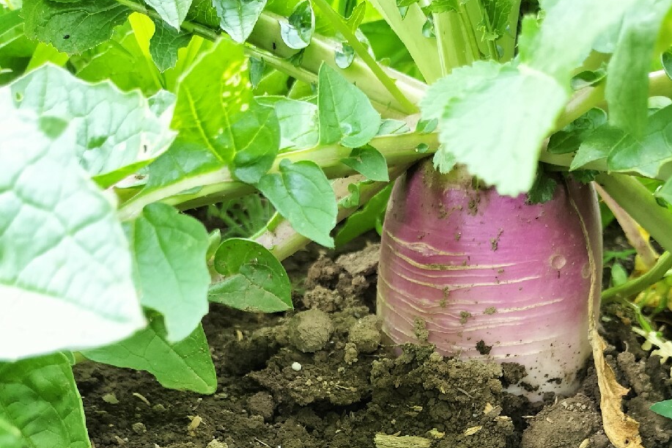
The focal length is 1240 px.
Query: The turnip leaf at (100,119) further away than the turnip root?
Result: no
Query: Is the dried yellow leaf at (627,431) less than 100 centimetres away from where the picture was taken?
Result: yes
Query: Give me the range from the camera to the surface at (100,372). Answer in a sentence.
Result: It's about 59.4 centimetres away.
